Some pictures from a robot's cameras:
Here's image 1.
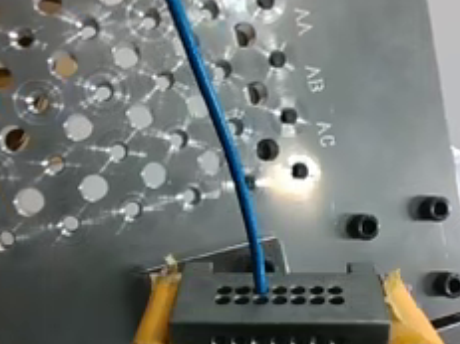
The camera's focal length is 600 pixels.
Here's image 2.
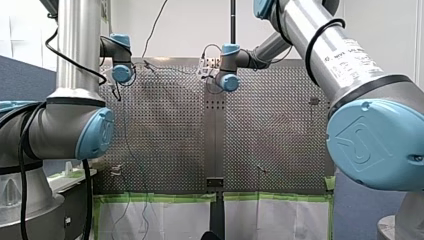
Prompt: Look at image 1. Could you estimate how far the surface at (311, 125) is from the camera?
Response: 0.215 m

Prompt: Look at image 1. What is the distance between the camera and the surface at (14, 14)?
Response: 0.195 m

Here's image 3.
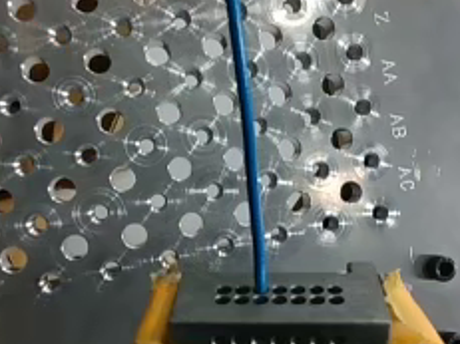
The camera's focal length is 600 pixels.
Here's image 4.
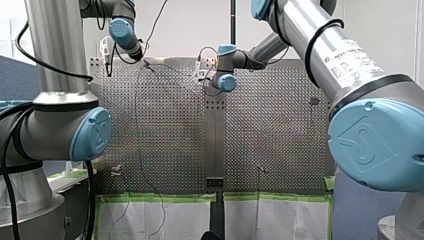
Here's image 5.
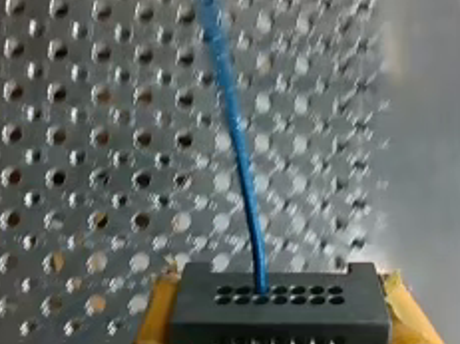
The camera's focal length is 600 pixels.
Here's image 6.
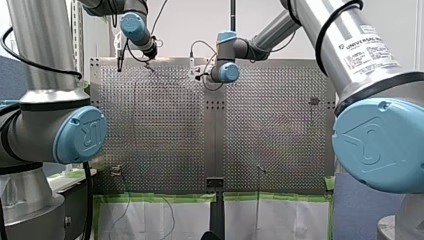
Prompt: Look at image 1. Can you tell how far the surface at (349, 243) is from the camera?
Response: 0.217 m

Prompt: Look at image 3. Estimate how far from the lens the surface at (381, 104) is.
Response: 0.222 m

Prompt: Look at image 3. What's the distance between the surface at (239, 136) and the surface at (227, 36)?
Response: 0.035 m

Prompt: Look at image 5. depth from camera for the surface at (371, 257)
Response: 0.303 m

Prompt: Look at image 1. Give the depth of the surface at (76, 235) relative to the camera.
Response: 0.198 m

